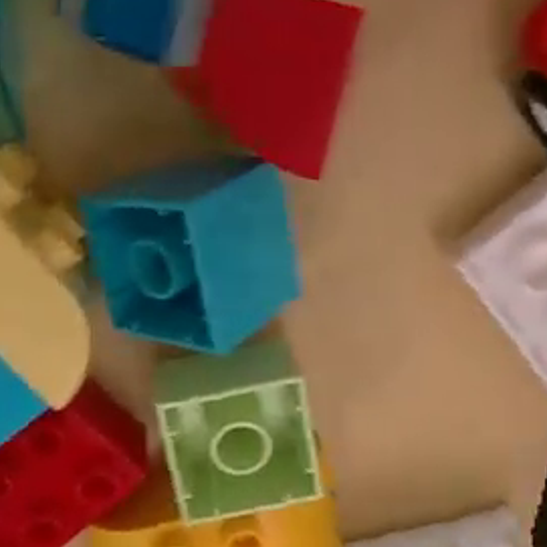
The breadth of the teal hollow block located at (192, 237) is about 4 cm.
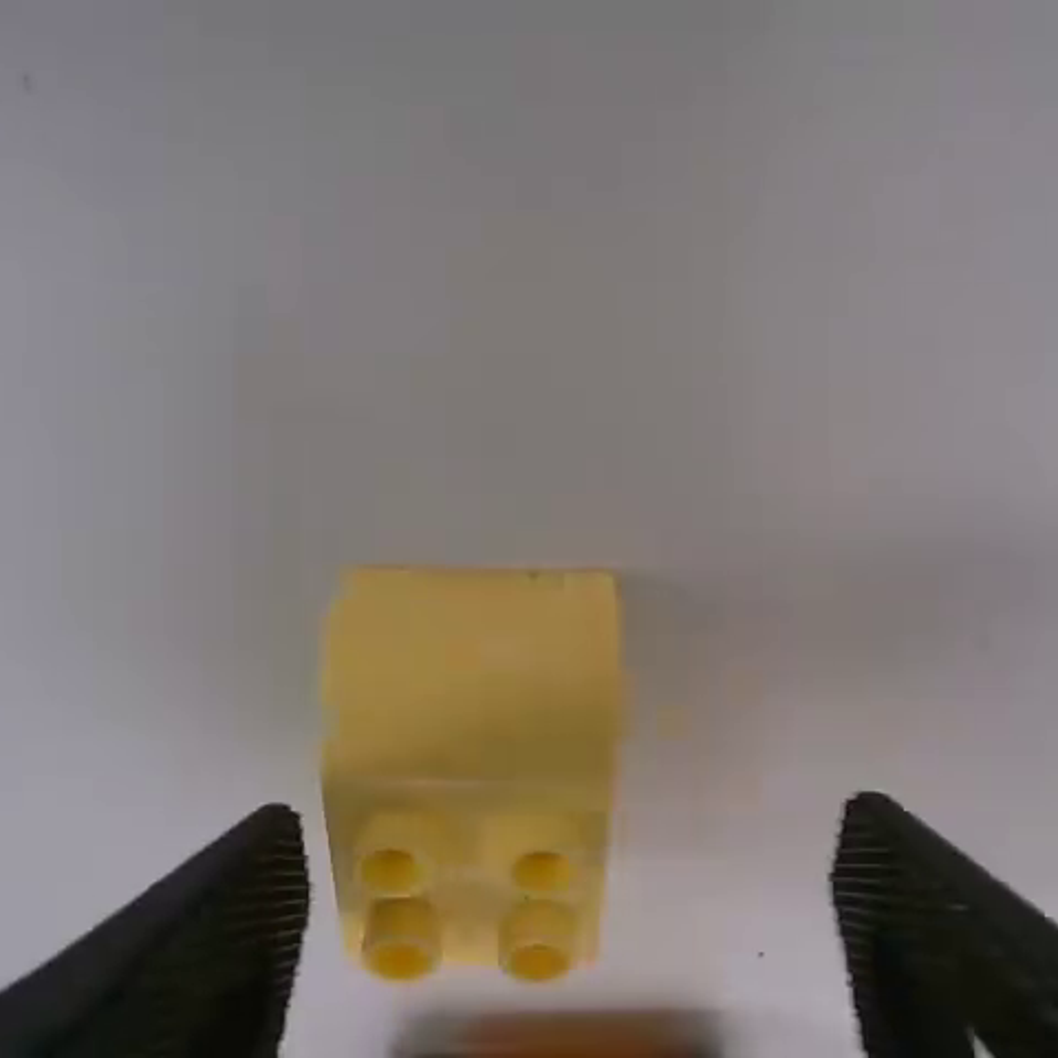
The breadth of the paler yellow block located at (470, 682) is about 3 cm.
